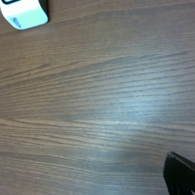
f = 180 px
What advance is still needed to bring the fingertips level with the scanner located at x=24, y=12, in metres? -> 0.328 m
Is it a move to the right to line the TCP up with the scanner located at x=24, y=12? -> No
